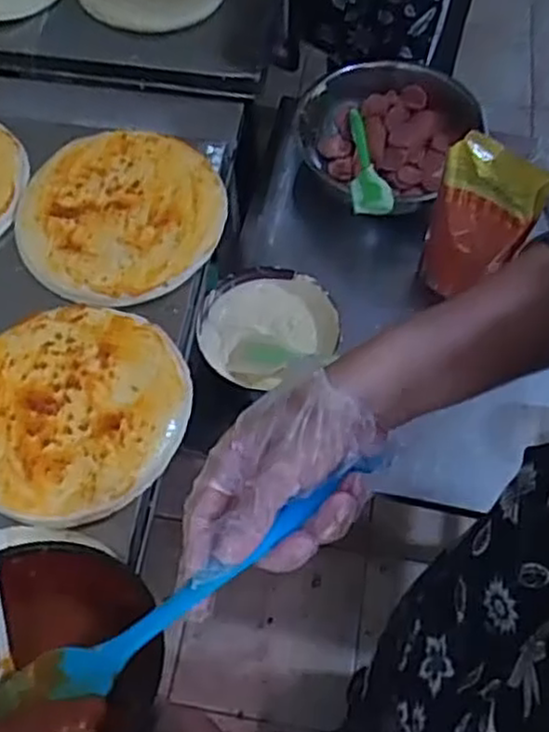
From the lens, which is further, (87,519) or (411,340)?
(87,519)

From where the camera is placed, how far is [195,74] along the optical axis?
0.943 m

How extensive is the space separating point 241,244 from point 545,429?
18.12 inches

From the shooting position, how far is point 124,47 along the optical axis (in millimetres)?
954

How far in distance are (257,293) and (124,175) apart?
0.737 feet

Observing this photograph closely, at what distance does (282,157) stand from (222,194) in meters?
0.367

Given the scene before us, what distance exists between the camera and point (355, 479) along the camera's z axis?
40.4cm

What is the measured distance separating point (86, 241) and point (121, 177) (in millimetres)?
84

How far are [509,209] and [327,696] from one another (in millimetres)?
881

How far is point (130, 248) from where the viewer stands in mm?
696

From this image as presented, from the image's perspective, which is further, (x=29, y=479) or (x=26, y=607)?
(x=29, y=479)

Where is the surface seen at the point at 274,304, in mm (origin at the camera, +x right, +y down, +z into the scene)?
(0, -74, 886)

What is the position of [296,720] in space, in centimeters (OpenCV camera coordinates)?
(3.7, 59.0, 124.7)

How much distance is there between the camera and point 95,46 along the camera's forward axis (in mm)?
957

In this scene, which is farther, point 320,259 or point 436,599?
point 320,259

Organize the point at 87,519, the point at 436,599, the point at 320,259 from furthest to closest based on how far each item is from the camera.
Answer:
1. the point at 320,259
2. the point at 87,519
3. the point at 436,599

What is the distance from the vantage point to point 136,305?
686mm

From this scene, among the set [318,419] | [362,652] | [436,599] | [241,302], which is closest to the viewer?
[318,419]

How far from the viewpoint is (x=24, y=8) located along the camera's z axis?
97.0 cm

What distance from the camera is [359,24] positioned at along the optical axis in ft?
3.795

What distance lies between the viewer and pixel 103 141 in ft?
2.434

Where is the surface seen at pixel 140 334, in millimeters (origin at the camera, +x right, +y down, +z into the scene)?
(-119, -28, 655)

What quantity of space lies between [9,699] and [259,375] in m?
0.519
